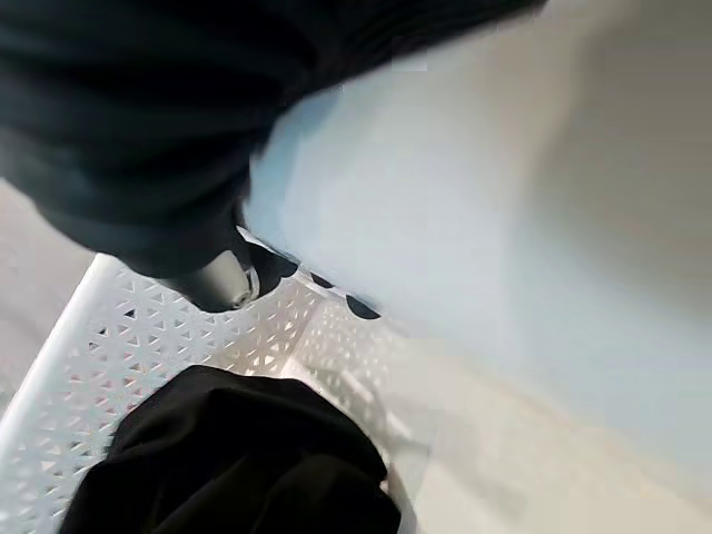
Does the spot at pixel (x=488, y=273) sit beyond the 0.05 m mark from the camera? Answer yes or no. Yes.
